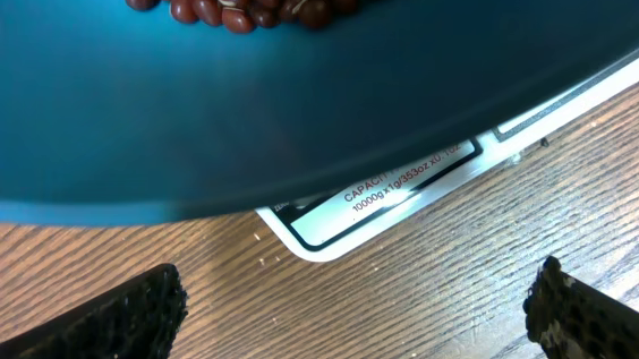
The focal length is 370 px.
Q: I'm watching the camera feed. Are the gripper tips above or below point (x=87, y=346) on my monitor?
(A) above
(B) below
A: A
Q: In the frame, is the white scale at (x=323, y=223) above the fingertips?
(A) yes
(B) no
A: A
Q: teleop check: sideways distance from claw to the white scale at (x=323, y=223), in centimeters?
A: Left 1.3 centimetres.
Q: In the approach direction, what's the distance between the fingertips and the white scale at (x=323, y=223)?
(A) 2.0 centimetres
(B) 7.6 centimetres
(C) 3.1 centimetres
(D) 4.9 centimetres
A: C
